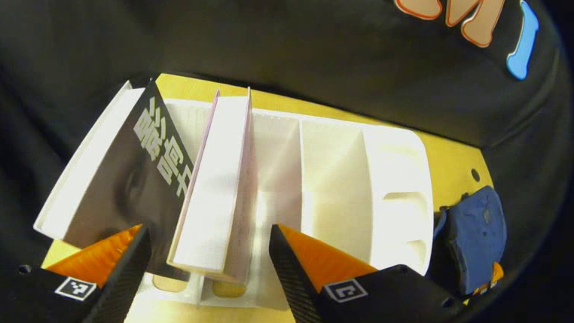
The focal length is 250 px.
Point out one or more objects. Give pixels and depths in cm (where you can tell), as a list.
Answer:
- dark book (131, 178): 14.6 cm
- schoolbag (474, 235)
- pink book (218, 186): 14.0 cm
- bookshelf (349, 186): 30.6 cm

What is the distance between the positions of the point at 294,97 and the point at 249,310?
1.662 feet

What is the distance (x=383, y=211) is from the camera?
0.829 ft

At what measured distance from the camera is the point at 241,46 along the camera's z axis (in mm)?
412

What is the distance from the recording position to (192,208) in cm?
12.7

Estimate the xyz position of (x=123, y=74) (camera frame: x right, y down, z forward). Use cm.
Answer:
(-36.9, -22.7, 42.4)

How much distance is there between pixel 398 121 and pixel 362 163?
40.1cm

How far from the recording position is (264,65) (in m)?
0.462

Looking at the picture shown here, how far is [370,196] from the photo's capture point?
25.5 cm

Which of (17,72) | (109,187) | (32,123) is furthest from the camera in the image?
(32,123)

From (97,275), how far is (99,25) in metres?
0.498

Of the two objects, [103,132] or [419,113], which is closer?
[103,132]

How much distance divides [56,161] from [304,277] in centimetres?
68.9

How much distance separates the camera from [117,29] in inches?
12.56

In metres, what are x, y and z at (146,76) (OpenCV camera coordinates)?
(-0.333, -0.234, 0.475)

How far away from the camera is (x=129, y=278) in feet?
0.287

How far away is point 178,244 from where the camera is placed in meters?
0.111

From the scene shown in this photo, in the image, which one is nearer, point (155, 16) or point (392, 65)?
point (155, 16)
